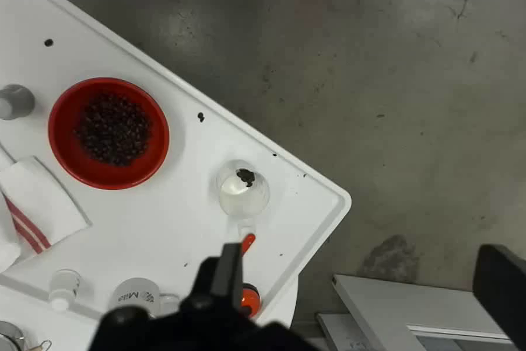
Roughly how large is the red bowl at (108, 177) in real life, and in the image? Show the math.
Physical size ~ 16.2 cm
Edge pixels: (108, 77), (108, 188)
Apparent size = 188 - 77 = 111 px
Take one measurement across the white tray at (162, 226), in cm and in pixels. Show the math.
Physical size ~ 43.5 cm
Edge pixels: (28, 293), (176, 76)
Apparent size = sqrt((176 - 28)**2 + (293 - 76)**2) = 263 px
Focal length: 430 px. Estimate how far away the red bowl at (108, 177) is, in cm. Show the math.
Distance = focal length * physical size / apparent size = 430 * 16.2 / 111 = 62.8 cm
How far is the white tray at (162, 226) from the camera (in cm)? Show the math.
Distance = focal length * physical size / apparent size = 430 * 43.5 / 263 = 71.1 cm
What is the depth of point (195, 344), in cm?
11.2
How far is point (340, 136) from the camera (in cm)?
159.6
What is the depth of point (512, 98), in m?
1.674
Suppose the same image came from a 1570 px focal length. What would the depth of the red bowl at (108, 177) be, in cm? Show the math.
Distance = focal length * physical size / apparent size = 1570 * 16.2 / 111 = 229.1 cm
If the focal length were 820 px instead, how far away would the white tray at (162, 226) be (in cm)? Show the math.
Distance = focal length * physical size / apparent size = 820 * 43.5 / 263 = 135.6 cm
